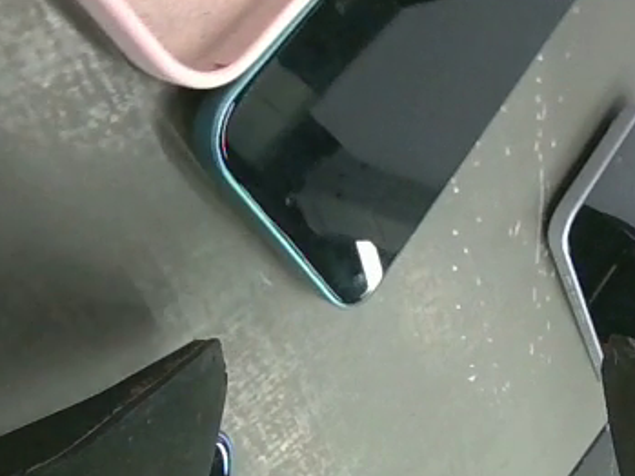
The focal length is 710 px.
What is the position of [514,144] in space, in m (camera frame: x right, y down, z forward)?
(0.065, -0.031, 0.230)

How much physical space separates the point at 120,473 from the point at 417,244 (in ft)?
0.42

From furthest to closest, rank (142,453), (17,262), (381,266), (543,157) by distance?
1. (543,157)
2. (381,266)
3. (17,262)
4. (142,453)

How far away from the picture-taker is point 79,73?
0.13 m

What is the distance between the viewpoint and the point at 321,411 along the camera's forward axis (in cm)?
20.2

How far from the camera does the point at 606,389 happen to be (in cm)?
14.0

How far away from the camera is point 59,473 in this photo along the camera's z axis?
8.5cm

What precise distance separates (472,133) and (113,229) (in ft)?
0.35

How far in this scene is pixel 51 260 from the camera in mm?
137

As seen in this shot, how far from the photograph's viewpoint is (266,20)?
145mm

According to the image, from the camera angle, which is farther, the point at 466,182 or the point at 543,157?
the point at 543,157

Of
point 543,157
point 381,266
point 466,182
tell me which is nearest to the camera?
point 381,266

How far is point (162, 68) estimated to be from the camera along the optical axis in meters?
0.13

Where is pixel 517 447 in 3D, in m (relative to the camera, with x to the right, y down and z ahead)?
(0.088, 0.092, 0.301)

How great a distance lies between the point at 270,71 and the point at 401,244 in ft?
0.22

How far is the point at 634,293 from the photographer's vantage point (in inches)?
12.66

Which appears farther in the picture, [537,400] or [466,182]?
[537,400]

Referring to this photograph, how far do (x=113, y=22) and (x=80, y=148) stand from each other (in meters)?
0.02

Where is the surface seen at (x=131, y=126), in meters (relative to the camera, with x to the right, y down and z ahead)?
(-0.034, -0.021, 0.139)

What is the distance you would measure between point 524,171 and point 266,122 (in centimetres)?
12.1

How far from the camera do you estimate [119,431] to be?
10.1 cm

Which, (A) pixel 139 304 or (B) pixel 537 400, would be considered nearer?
(A) pixel 139 304

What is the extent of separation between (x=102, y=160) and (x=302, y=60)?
46 mm
